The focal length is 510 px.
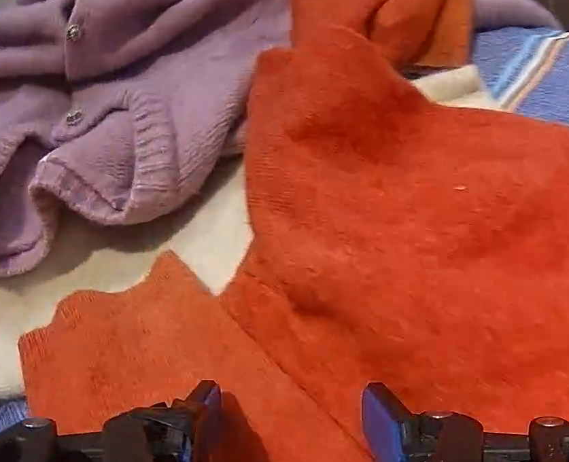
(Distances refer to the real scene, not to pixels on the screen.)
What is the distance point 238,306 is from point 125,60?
9.01 inches

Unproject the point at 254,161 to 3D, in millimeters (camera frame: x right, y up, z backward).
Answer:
(-14, 32, -227)

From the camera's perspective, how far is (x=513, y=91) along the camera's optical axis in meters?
0.266

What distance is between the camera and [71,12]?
327mm

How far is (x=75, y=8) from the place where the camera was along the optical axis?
1.032 ft

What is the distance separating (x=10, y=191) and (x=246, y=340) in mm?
193

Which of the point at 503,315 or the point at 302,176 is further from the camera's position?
the point at 302,176

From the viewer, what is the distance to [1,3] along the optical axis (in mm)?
2038

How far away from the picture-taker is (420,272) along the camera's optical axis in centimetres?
18.0

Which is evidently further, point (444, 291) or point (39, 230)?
point (39, 230)

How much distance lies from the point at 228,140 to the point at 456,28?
161mm

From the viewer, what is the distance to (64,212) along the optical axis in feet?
0.896

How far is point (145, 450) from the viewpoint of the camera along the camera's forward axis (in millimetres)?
75

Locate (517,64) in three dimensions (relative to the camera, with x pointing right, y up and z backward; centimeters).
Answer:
(14.5, 10.8, -28.1)

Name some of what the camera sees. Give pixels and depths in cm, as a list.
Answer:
- orange-red sweater [499, 265]: 17.9 cm

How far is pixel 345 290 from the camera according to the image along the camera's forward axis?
182 mm

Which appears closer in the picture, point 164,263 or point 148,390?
point 148,390

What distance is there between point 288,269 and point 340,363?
42mm
